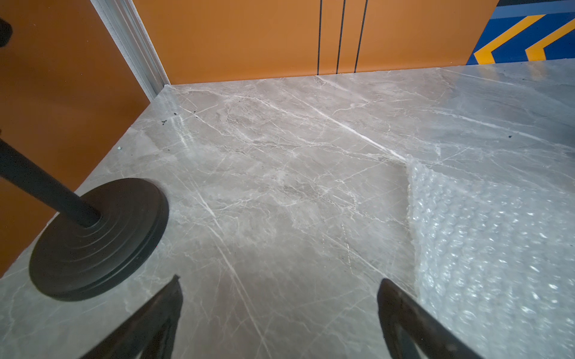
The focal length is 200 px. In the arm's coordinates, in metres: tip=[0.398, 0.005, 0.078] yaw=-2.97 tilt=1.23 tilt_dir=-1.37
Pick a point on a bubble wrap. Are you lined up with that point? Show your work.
Bubble wrap: pixel (498, 249)
Spot straight below the gripper: (290, 319)
Gap right in the image ≈ 0.164 m
Gap up in the image ≈ 0.040 m
Image right, in the arm's axes = (cos(yaw), sin(yaw)) = (cos(-2.97), sin(-2.97)) = (-0.985, -0.171)
Image up, in the arm's axes = (-sin(yaw), cos(yaw)) = (0.171, -0.985)
Move = gap right × image right + gap up × image up = 0.164 × (-0.985, -0.171) + 0.040 × (0.171, -0.985) = (-0.155, -0.067) m
Target = tip + move = (0.398, 0.005) + (-0.155, -0.067) = (0.243, -0.062) m
Length of the move = √((-0.155)² + (-0.067)²) = 0.169 m
Lined up (within 0.02 m)? 0.169 ≥ 0.02, so no
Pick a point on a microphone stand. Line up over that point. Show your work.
Microphone stand: pixel (96, 235)
Spot straight below the gripper: (290, 319)
Gap right in the image ≈ -0.167 m
Gap up in the image ≈ 0.056 m
Image right, in the arm's axes = (cos(yaw), sin(yaw)) = (cos(-2.97), sin(-2.97)) = (-0.985, -0.171)
Image up, in the arm's axes = (-sin(yaw), cos(yaw)) = (0.171, -0.985)
Move = gap right × image right + gap up × image up = -0.167 × (-0.985, -0.171) + 0.056 × (0.171, -0.985) = (0.174, -0.027) m
Target = tip + move = (0.398, 0.005) + (0.174, -0.027) = (0.572, -0.022) m
Length of the move = √(0.174² + (-0.027)²) = 0.176 m
Already lined up (within 0.02 m)? 0.176 ≥ 0.02, so no
